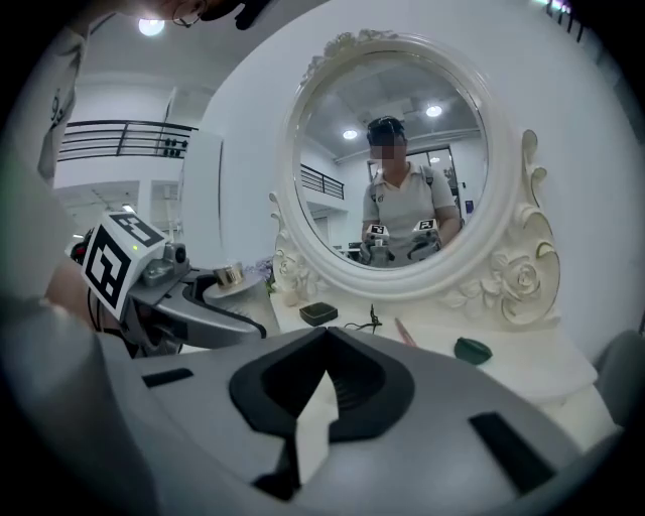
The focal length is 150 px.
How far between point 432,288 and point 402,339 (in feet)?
0.310

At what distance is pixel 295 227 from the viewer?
0.390m

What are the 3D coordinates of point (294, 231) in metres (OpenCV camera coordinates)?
(-0.078, -0.055, 0.392)

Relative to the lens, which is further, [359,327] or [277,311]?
[277,311]

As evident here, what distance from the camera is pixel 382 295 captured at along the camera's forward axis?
26.1cm

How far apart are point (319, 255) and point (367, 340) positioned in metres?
0.266

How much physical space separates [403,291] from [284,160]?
0.452 metres

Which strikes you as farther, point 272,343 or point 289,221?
point 289,221

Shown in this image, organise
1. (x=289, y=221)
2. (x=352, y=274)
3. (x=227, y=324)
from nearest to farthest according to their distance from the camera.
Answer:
(x=227, y=324) < (x=352, y=274) < (x=289, y=221)

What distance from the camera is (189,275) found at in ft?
0.477

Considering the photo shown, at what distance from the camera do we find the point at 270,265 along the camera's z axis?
516 millimetres

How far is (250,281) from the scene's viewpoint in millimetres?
132

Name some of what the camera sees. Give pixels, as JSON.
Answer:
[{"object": "ornate white oval mirror", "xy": [388, 171]}]

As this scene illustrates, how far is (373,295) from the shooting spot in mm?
271

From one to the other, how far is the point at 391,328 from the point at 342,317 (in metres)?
0.104

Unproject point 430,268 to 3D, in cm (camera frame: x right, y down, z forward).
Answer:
(16.7, 2.6, 20.8)

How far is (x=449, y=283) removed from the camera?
191 millimetres

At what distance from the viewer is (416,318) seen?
23.5cm
